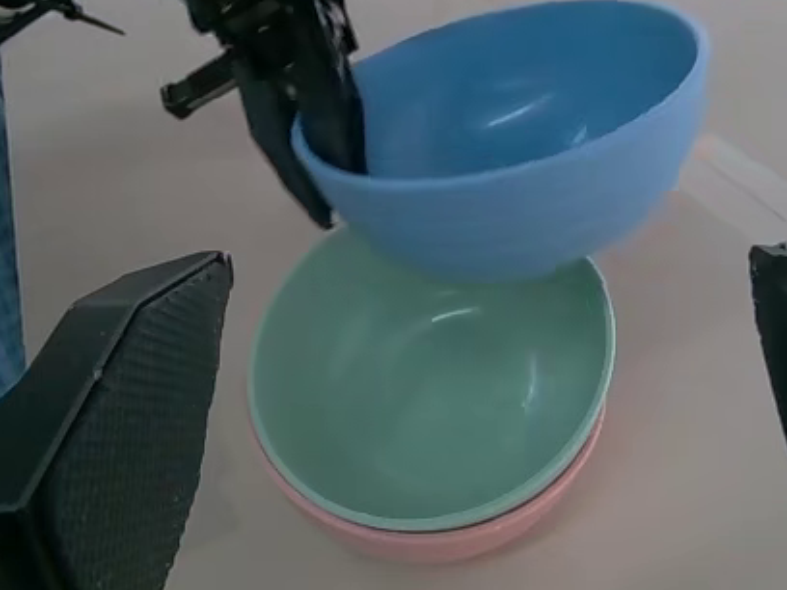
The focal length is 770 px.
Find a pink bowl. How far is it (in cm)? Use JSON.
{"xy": [456, 546], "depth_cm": 23.5}
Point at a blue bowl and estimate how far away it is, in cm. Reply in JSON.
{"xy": [533, 128], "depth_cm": 32.6}
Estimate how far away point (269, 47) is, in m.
0.26
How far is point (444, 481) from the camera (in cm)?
27.9
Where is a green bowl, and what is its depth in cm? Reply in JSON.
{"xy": [421, 403], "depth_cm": 30.6}
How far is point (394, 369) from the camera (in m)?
0.31
